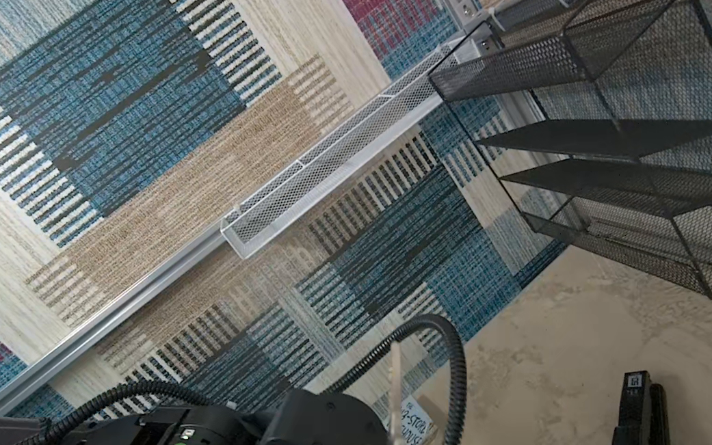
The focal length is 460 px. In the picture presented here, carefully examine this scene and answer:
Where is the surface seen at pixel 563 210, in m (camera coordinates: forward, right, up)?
(0.777, 0.363, 0.020)

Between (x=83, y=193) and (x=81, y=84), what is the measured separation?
5.53 inches

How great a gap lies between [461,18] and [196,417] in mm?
662

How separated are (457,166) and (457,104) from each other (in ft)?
0.33

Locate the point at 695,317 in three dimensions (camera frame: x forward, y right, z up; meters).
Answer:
(0.516, 0.404, -0.106)

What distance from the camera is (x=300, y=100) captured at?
733 mm

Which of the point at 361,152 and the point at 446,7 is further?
the point at 446,7

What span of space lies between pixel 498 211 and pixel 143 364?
2.090 ft

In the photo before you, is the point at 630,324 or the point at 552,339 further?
the point at 552,339

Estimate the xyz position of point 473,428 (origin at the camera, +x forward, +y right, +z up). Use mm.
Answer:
(615, 162, -263)

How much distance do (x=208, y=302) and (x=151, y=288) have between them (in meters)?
0.09

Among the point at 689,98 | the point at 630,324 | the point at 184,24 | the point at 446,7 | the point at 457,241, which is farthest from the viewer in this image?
the point at 457,241

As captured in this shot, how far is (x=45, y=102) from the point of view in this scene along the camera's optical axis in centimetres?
66.6

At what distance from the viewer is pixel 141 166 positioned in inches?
27.63

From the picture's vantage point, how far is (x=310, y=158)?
2.347ft

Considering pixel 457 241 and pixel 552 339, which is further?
pixel 457 241

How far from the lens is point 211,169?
723 millimetres

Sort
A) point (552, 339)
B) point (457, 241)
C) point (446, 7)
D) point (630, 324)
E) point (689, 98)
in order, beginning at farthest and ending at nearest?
point (457, 241)
point (446, 7)
point (552, 339)
point (630, 324)
point (689, 98)

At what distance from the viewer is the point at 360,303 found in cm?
80.2

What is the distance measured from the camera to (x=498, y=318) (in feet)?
2.50

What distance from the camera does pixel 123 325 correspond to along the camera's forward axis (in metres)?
0.73

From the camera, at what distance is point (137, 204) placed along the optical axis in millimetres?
709

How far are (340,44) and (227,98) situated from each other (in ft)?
0.63
